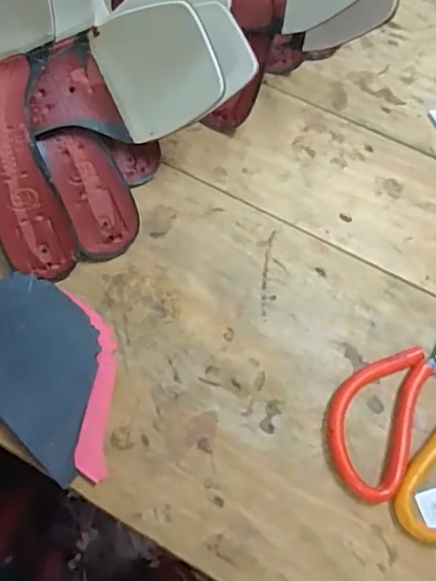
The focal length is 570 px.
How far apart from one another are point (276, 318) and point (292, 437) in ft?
0.26

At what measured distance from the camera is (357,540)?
1.301 ft

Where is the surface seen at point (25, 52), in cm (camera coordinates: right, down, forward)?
(-12.8, -15.8, 34.5)

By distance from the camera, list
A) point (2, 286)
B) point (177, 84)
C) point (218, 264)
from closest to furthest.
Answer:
point (177, 84) → point (2, 286) → point (218, 264)

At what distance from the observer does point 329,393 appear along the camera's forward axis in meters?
0.42

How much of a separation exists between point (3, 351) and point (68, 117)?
0.540 ft

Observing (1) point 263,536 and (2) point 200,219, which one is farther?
(2) point 200,219

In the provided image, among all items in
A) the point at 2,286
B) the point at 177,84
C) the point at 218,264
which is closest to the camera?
the point at 177,84

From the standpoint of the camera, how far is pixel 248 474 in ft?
1.30

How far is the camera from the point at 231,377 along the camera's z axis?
41.3 centimetres

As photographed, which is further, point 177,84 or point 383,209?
point 383,209

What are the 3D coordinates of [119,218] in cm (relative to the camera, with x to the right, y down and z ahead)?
(-7.3, -5.4, 41.2)

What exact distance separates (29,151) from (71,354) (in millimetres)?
139

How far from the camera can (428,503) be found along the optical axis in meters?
0.41

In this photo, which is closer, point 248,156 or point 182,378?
point 182,378

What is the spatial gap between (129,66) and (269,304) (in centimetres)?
19.9

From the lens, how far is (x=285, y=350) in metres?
0.43

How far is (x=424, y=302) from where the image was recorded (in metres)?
0.46

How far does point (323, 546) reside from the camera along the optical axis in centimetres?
39.0

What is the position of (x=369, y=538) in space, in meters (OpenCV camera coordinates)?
(0.088, 0.146, 0.399)

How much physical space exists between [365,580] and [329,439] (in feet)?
0.25

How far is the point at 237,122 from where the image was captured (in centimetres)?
46.6

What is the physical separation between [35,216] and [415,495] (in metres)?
0.30
